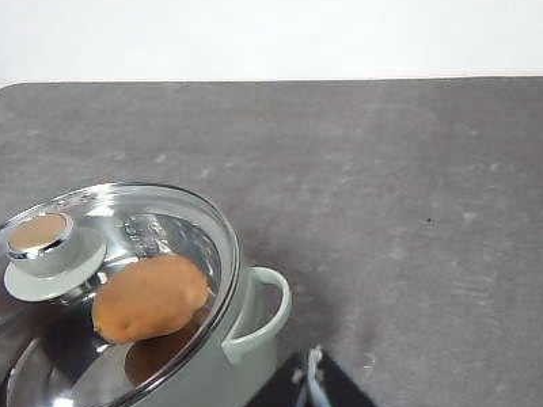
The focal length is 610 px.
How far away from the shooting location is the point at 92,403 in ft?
1.66

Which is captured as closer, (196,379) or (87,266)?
(196,379)

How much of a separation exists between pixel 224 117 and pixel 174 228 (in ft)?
1.21

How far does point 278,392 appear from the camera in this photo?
0.10 metres

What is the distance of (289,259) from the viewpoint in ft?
2.00

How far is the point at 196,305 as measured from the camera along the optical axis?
491 mm

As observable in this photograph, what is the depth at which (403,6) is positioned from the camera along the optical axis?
30.39 inches

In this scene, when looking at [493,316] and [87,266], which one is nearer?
[87,266]

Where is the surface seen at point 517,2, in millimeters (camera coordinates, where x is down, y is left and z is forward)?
(-235, -288, 722)

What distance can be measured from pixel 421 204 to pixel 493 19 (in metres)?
0.28

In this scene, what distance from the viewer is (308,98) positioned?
0.84 metres

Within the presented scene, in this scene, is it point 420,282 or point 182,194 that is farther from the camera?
point 420,282

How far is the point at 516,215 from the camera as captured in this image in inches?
23.06

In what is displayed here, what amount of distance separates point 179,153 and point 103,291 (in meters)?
0.36

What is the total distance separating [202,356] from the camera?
37.9 centimetres

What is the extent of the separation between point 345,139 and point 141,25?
1.215ft

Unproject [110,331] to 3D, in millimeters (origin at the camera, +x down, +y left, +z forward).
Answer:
(96, 120, 462)
